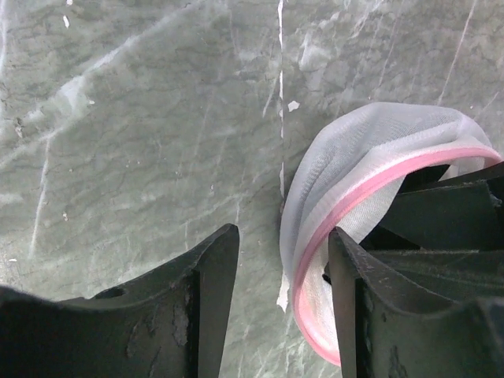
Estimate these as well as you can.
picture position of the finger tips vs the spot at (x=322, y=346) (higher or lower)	higher
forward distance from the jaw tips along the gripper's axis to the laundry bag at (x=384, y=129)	0.075 meters
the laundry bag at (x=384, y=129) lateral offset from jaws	0.057 meters to the right
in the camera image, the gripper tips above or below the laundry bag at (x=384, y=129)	below
